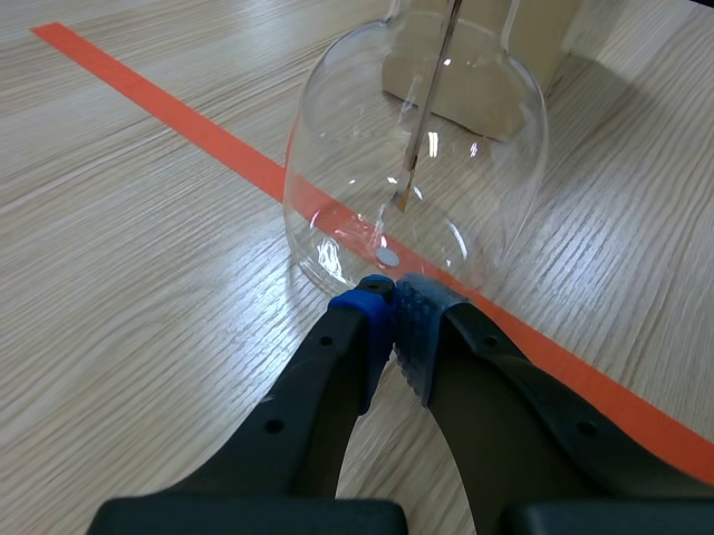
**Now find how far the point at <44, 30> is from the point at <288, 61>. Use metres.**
0.166

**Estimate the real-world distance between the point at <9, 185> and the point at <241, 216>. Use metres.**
0.111

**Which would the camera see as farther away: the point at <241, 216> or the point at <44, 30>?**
point at <44, 30>

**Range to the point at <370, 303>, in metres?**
0.111

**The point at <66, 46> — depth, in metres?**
0.286

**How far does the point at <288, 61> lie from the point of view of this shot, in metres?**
0.302

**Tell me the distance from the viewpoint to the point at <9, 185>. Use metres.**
0.206

